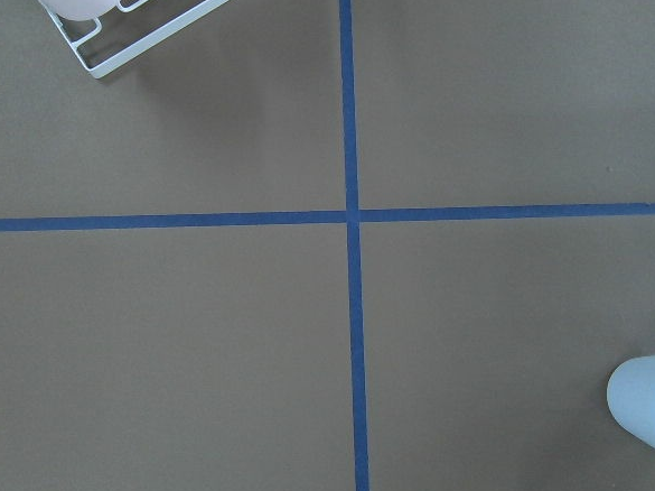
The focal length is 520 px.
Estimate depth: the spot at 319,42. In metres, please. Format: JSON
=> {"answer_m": 0.427}
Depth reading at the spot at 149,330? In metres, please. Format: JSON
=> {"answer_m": 0.396}
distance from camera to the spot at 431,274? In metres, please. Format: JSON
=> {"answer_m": 0.402}
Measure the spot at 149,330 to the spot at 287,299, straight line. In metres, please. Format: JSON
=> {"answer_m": 0.107}
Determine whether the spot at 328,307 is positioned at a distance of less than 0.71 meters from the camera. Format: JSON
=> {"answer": true}
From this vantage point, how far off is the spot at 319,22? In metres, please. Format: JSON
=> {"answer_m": 0.429}
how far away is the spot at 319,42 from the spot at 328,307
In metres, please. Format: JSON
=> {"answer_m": 0.216}
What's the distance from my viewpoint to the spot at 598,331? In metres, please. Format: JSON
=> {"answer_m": 0.396}
